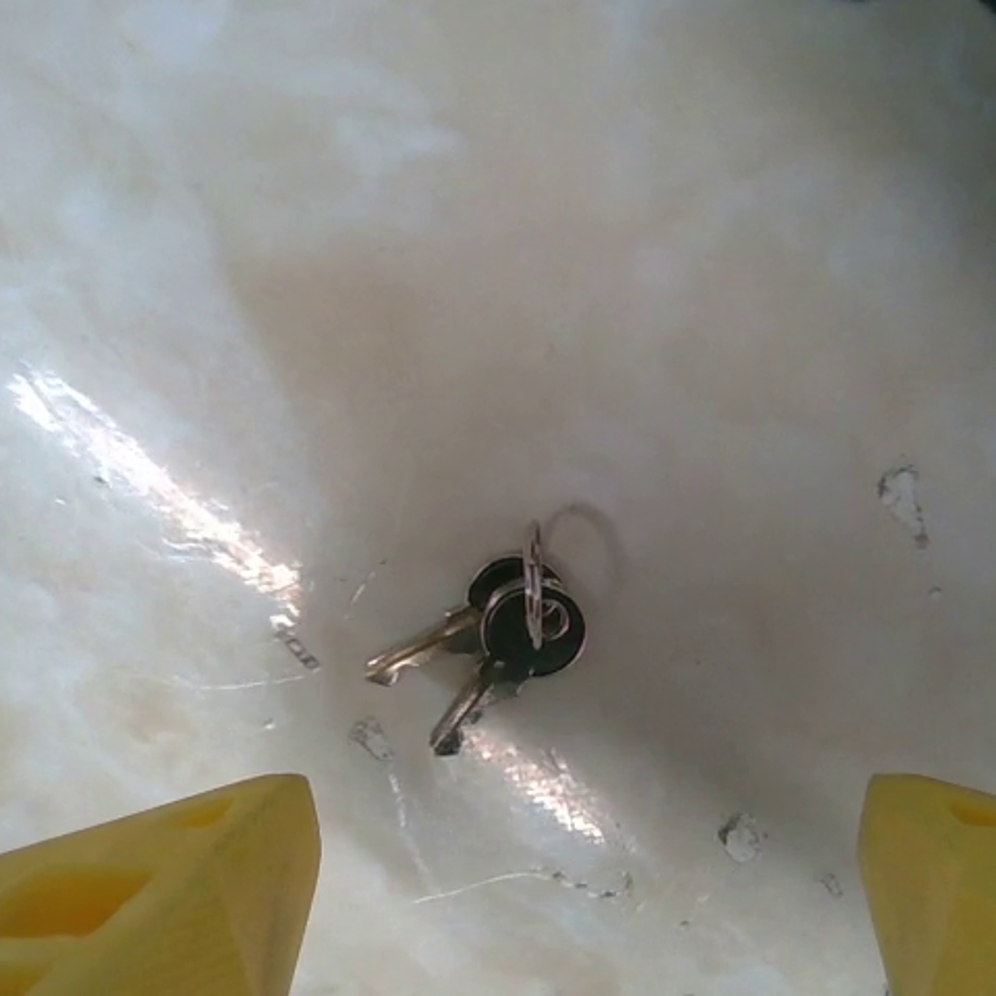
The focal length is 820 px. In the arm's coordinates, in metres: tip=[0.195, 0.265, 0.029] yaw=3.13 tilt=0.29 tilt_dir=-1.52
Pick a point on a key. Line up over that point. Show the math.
Key: at (509, 662)
Going straight down, the gripper lands at: (592, 730)
Error right in the picture ≈ -0.011 m
Error up in the picture ≈ 0.012 m
Picture right, in the arm's axes = (cos(yaw), sin(yaw)) = (cos(3.13), sin(3.13)) = (-1.000, 0.012)
Picture up, in the arm's axes = (-sin(yaw), cos(yaw)) = (-0.012, -1.000)
Move = error right × picture right + error up × picture up = -0.011 × (-1.000, 0.012) + 0.012 × (-0.012, -1.000) = (0.011, -0.012) m
New position = tip + move = (0.195, 0.265) + (0.011, -0.012) = (0.206, 0.253) m
Distance to move = √(0.011² + (-0.012)²) = 0.016 m
Already lined up (within 0.02 m)? 0.016 < 0.02, so yes
